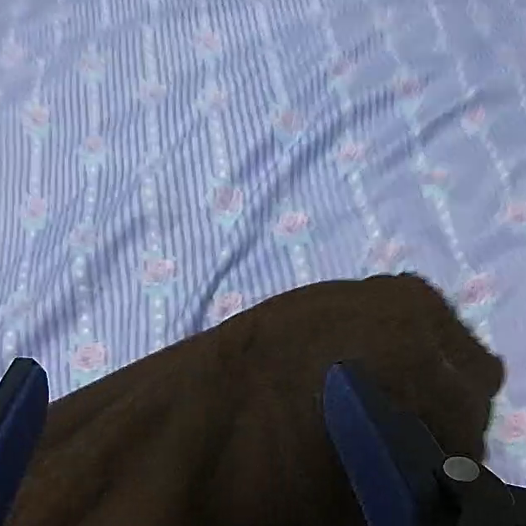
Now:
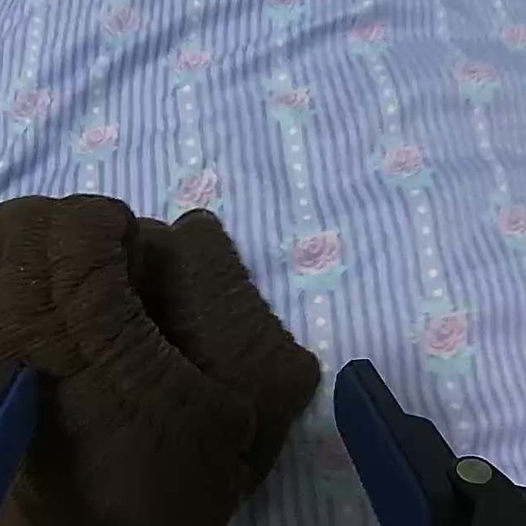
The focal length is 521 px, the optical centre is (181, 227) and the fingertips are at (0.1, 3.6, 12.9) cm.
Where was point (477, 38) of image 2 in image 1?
out of view
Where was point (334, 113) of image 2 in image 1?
[467, 184]
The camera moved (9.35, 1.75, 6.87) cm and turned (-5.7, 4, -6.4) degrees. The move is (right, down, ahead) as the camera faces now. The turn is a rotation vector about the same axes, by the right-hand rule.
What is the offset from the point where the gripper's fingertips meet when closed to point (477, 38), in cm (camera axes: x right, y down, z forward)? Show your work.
In image 1: out of view, so can't triangulate
Depth ~ 25.5 cm
Right of the camera ~ 17.4 cm
Down from the camera ~ -11.1 cm
From the fingertips = (right, down, depth) - fingertips = (17.4, -11.1, 25.5) - (0.1, 3.6, 12.9) = (17.3, -14.7, 12.6) cm
Between the fingers? no
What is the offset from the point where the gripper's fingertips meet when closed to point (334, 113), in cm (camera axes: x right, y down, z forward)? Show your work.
In image 1: (467, 184)
Lens distortion: too large to triangulate
Depth ~ 24.1 cm
Right of the camera ~ 7.4 cm
Down from the camera ~ -5.5 cm
From the fingertips = (right, down, depth) - fingertips = (7.4, -5.5, 24.1) - (0.1, 3.6, 12.9) = (7.3, -9.1, 11.2) cm
Between the fingers? no
